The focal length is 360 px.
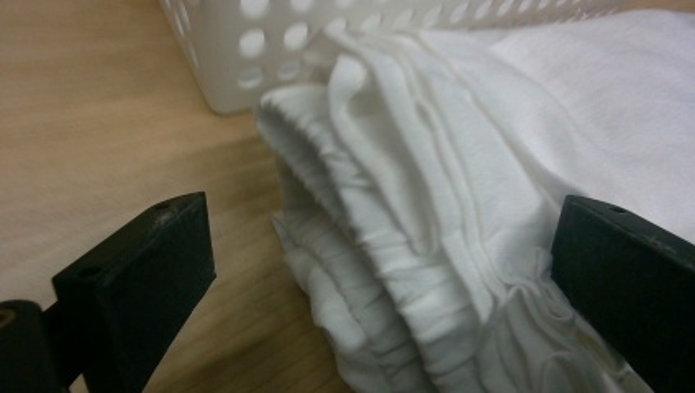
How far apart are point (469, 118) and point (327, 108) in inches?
1.49

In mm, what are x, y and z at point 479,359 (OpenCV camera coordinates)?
(28, 35, 75)

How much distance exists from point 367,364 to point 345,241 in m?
0.029

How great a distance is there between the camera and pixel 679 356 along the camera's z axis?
0.061 m

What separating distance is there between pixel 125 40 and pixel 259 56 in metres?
0.070

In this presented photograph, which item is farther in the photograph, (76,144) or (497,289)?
(76,144)

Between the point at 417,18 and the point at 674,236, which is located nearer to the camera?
the point at 674,236

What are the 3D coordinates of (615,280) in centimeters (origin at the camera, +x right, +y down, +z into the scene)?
(5.5, 1.7, 7.3)

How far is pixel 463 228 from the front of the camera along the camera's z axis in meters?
0.082

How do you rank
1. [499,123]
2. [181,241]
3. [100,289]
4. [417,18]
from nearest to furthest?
[100,289] < [181,241] < [499,123] < [417,18]

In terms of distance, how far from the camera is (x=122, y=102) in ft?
0.430

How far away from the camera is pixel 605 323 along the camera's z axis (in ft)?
0.245

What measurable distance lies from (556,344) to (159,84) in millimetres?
154

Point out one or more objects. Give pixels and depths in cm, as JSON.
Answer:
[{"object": "basket", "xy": [248, 56], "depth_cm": 11.3}]

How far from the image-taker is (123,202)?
11.6 cm

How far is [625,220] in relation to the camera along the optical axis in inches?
2.93

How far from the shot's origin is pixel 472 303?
7.6 centimetres

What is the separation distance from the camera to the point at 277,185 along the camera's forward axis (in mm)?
133
